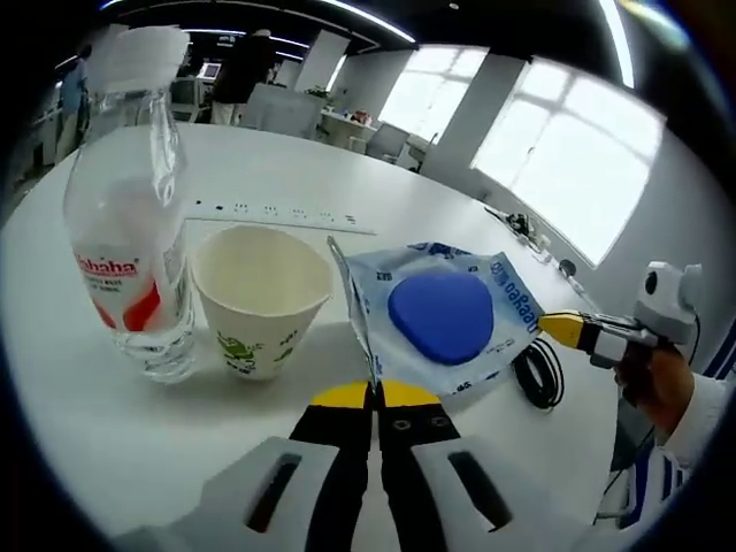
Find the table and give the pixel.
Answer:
(69, 414)

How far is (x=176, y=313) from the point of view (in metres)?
0.078

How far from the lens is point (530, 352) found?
286 mm

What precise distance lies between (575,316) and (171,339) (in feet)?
0.971

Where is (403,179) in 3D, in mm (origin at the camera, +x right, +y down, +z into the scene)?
(95, -322, 792)

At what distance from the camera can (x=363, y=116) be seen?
3.015 metres

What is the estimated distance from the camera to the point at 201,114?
155.2 cm

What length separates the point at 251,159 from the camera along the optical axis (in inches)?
16.24

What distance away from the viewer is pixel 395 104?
3.513 metres

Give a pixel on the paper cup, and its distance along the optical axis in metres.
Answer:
(262, 298), 0.146 metres

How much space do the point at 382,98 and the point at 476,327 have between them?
491.8 centimetres

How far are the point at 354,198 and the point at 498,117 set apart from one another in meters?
2.645

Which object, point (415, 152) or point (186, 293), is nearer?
point (186, 293)

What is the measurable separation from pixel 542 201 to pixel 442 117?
187.0cm

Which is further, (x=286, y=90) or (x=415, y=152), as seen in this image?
(x=415, y=152)

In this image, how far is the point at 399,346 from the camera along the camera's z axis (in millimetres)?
149

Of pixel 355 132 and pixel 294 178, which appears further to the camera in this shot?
pixel 355 132

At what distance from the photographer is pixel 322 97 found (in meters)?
2.676

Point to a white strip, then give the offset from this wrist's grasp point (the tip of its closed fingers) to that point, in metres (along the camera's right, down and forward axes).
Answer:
(276, 215), offset (-0.127, -0.126, 0.169)

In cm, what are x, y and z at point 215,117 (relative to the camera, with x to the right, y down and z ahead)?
(-146.2, -141.9, 150.4)
